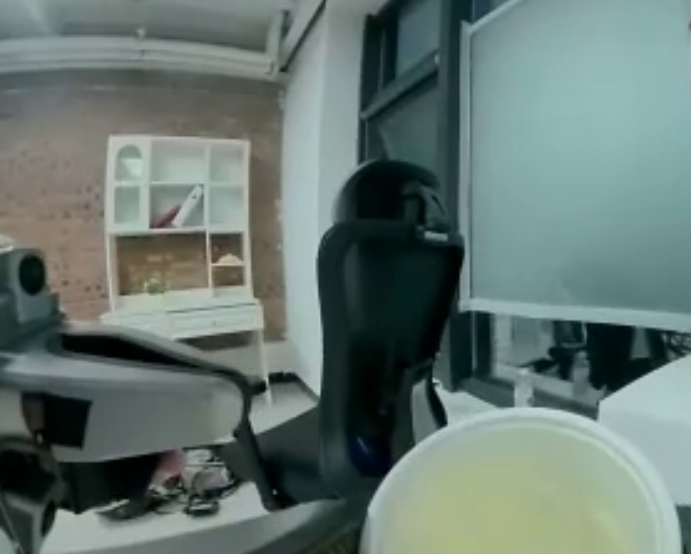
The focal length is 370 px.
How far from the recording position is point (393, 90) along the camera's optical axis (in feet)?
6.208

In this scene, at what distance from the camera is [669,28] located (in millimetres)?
654

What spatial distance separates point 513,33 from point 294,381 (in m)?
2.638

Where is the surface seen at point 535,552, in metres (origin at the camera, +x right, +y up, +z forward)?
(0.040, -0.067, 0.067)

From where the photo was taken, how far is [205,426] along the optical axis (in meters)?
0.150

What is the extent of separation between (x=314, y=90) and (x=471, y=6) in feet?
3.656

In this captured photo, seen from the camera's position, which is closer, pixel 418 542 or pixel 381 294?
pixel 418 542

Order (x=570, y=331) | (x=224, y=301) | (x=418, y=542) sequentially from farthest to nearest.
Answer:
1. (x=224, y=301)
2. (x=570, y=331)
3. (x=418, y=542)

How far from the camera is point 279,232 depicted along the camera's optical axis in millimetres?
3057

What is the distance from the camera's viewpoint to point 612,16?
0.818m

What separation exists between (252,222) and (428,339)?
2301mm

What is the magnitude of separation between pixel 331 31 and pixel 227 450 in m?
2.259

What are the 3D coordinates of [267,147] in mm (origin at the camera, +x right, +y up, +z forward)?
(-622, 968, 3037)

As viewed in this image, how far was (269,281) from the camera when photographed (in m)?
3.033

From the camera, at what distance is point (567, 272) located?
1.014 meters

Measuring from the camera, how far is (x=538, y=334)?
48.99 inches

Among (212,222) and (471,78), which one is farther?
(212,222)

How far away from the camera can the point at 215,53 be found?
2.647 metres

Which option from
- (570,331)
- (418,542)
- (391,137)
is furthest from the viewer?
(391,137)

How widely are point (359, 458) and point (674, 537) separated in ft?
2.683

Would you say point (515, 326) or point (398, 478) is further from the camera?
point (515, 326)

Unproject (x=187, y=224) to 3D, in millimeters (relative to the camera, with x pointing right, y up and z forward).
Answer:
(-1093, 362, 2784)

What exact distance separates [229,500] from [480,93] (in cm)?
191.2
